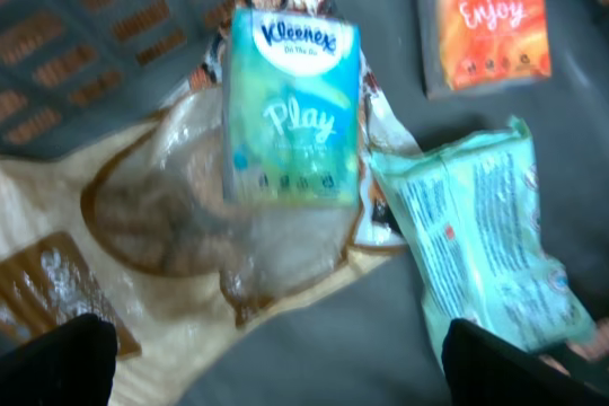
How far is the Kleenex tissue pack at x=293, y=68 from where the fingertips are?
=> The distance separating the Kleenex tissue pack at x=293, y=68 from the fingertips is 0.093 m.
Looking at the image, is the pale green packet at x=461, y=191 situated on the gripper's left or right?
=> To reach the pale green packet at x=461, y=191, the hand has to go right.
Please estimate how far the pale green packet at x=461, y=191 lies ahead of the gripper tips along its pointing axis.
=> The gripper's remaining advance to be level with the pale green packet at x=461, y=191 is 0.083 m.
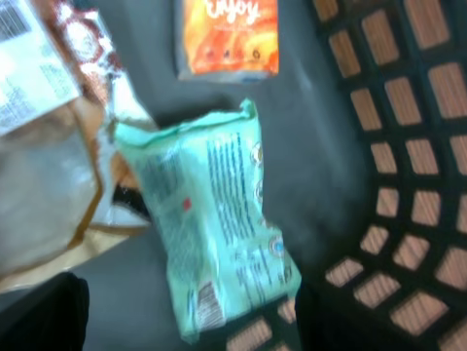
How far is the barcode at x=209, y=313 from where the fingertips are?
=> The distance separating the barcode at x=209, y=313 from the fingertips is 0.090 m.
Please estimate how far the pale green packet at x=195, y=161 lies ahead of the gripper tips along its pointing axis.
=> The gripper's remaining advance to be level with the pale green packet at x=195, y=161 is 0.074 m.
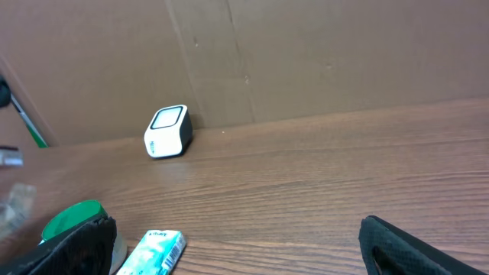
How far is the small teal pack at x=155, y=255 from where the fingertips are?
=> The distance separating the small teal pack at x=155, y=255 from the fingertips is 0.250 m.
